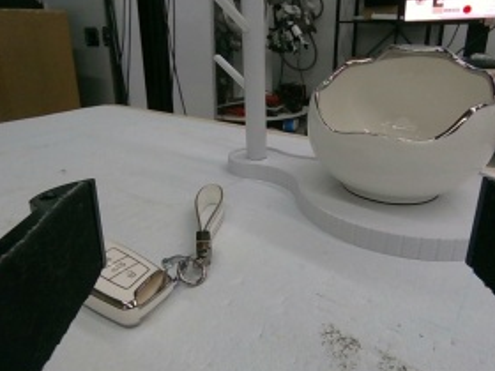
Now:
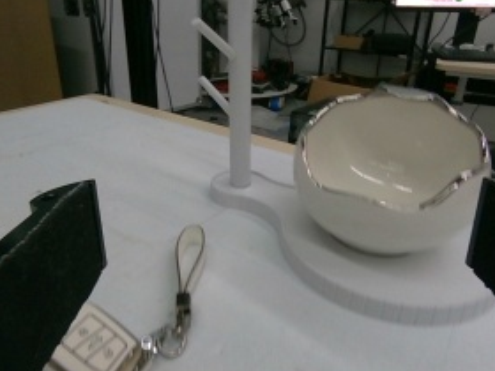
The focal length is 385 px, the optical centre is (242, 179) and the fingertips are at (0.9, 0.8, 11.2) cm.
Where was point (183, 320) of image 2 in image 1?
[203, 255]
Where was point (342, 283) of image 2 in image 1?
[360, 224]
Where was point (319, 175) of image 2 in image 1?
[331, 122]
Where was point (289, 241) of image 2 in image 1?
[307, 196]
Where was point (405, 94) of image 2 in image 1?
[413, 48]
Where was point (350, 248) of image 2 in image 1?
[368, 199]
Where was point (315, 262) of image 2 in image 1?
[334, 210]
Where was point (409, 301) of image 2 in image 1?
[429, 236]
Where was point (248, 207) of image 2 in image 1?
[265, 175]
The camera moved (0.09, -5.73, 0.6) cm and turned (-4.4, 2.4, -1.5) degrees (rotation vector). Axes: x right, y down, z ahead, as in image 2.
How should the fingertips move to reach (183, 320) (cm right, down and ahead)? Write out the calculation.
In image 1: (203, 255)
Lens distortion: small
Corrected for the turn = (203, 255) rotated by (4.4, -2.4, 1.5) degrees = (186, 224)
Disparity in y = 224 - 320 = -96 px
Pixels from centre = 224 - 179 = 45 px
Depth = (focal length * move down - pixels from centre * move ahead) / disparity = (385 * (-5.73) - 45 * 0.6) / (-96) = (-2206.05 - 27) / (-96) = -2233.05 / (-96) = 23.3 cm
Right of the camera = (x - centre x) * depth / focal length = (183 - 242) * 23.3 / 385 = -3.6 cm
Down from the camera = (y - centre y) * depth / focal length = (320 - 179) * 23.3 / 385 = 8.5 cm
From the fingertips = (right, down, depth) - fingertips = (-3.6, 8.5, 23.3) - (0.9, 0.8, 11.2) = (-4.5, 7.7, 12.1) cm
Between the fingers? no
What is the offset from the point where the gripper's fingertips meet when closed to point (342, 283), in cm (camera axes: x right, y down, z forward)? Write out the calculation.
In image 1: (360, 224)
Lens distortion: small
Corrected for the turn = (360, 224) rotated by (4.4, -2.4, 1.5) degrees = (341, 197)
Disparity in y = 197 - 283 = -86 px
Pixels from centre = 197 - 179 = 18 px
Depth = (focal length * move down - pixels from centre * move ahead) / disparity = (385 * (-5.73) - 18 * 0.6) / (-86) = (-2206.05 - 10.8) / (-86) = -2216.85 / (-86) = 25.8 cm
Right of the camera = (x - centre x) * depth / focal length = (342 - 242) * 25.8 / 385 = 6.7 cm
Down from the camera = (y - centre y) * depth / focal length = (283 - 179) * 25.8 / 385 = 7.0 cm
From the fingertips = (right, down, depth) - fingertips = (6.7, 7.0, 25.8) - (0.9, 0.8, 11.2) = (5.8, 6.2, 14.6) cm
Between the fingers? no
